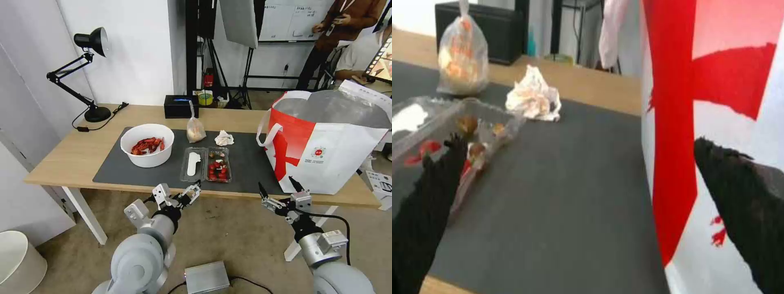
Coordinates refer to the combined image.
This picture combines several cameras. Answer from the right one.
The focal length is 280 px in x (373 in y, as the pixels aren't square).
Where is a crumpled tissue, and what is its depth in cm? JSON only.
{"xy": [534, 96], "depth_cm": 48.4}
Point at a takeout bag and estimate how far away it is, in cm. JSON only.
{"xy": [741, 55], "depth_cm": 16.2}
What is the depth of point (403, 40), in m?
0.79
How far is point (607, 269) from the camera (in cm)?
25.7
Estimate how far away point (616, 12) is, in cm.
23.4
